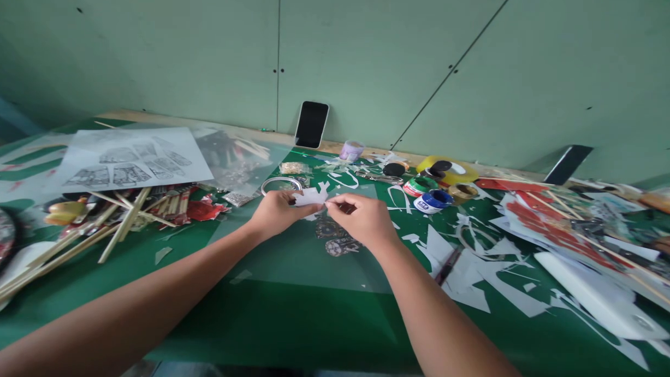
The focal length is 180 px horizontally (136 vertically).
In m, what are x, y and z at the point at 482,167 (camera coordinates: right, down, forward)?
(0.518, -0.095, 0.725)

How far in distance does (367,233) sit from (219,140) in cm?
46.3

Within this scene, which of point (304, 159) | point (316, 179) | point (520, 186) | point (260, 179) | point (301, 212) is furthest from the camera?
point (520, 186)

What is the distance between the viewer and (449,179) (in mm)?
540

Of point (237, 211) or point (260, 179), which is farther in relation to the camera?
point (260, 179)

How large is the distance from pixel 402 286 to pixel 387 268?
0.027 meters

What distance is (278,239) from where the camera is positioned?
27.8 centimetres

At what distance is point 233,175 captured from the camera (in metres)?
0.353

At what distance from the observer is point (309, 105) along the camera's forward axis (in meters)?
0.491

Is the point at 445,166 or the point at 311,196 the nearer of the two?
the point at 311,196

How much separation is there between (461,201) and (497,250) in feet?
0.502

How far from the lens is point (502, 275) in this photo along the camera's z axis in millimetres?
348

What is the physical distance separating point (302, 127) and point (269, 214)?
39.1cm

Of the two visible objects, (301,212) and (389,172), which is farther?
(389,172)

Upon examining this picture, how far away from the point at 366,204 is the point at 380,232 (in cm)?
5.0

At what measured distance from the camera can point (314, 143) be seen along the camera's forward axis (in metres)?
0.526

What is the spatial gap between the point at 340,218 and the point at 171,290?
21.4 cm

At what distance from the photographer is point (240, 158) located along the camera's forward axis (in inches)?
16.10

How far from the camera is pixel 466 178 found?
54.7 centimetres

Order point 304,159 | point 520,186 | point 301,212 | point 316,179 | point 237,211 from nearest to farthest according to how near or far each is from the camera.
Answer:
point 301,212
point 237,211
point 316,179
point 304,159
point 520,186

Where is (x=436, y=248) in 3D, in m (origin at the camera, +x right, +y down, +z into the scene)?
(0.184, 0.149, 0.353)

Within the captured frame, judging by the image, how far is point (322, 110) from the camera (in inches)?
19.78

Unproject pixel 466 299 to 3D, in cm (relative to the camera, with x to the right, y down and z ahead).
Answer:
(19.1, 21.8, 28.3)
